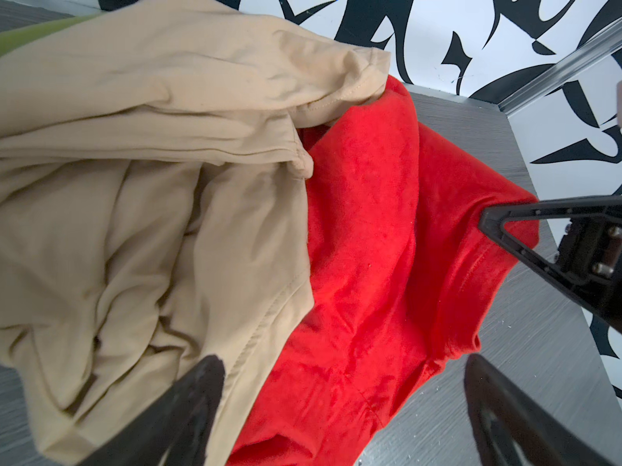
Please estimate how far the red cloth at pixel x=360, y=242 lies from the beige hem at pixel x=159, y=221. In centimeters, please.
12.7cm
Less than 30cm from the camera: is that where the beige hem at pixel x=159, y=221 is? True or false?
True
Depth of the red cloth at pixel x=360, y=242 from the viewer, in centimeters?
19.0cm
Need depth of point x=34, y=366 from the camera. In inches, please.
5.5in
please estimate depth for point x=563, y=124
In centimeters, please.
51.9cm
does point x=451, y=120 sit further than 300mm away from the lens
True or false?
True
